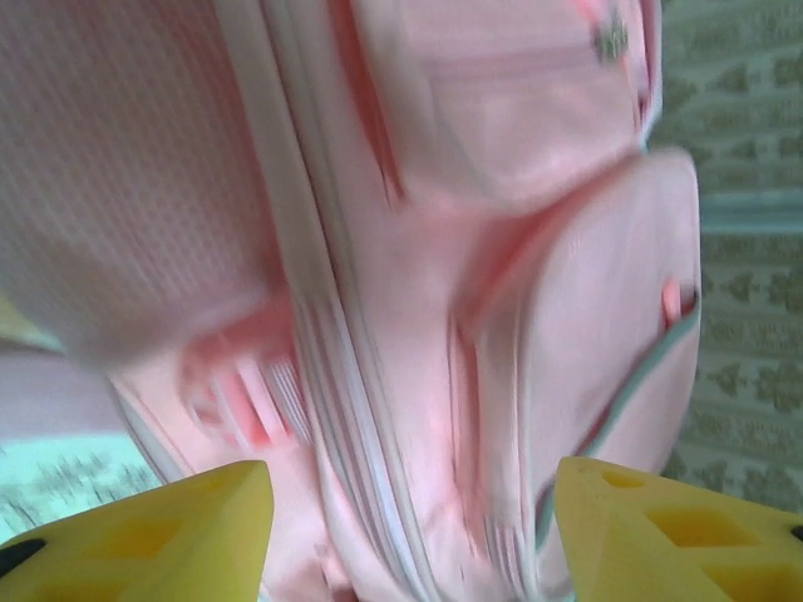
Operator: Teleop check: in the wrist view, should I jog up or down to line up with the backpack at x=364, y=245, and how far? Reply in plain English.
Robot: In the gripper's frame, the backpack sits relative to its pointing line, up or down, at 1.4 in up.
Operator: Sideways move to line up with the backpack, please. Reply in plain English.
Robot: The side offset from the fingertips to the backpack works out to 0.4 in to the left.
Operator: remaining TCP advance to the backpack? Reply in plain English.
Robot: Along the tool axis, the backpack sits beyond the tool tip by 1.3 in.
